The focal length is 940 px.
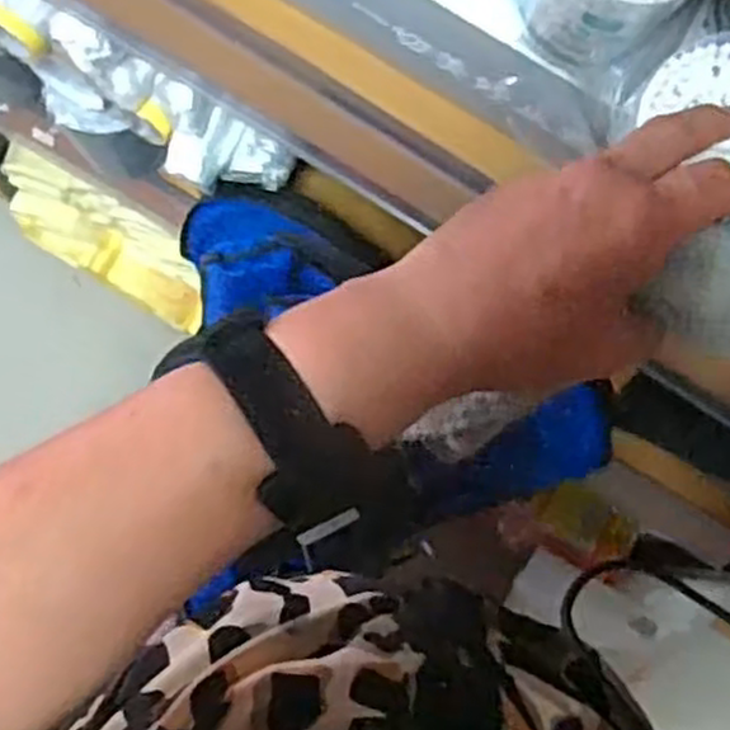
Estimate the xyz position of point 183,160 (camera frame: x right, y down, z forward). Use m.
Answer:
(-0.139, -0.155, 0.739)

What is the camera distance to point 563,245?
0.995ft

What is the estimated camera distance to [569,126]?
47.4 cm

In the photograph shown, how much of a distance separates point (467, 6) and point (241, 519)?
0.30 m

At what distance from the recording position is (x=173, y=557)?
0.27m

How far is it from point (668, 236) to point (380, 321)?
4.10 inches

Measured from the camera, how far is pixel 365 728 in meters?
0.30

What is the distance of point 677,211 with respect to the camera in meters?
0.32

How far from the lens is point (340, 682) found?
13.05 inches

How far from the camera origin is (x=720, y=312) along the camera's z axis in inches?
12.88

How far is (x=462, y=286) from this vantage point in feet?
0.98

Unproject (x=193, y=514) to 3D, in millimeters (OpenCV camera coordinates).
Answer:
(-49, 44, 271)

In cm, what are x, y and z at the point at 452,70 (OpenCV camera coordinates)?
(4.6, -15.0, 49.2)

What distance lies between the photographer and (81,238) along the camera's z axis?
1173 millimetres

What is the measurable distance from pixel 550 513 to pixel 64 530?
0.91 meters
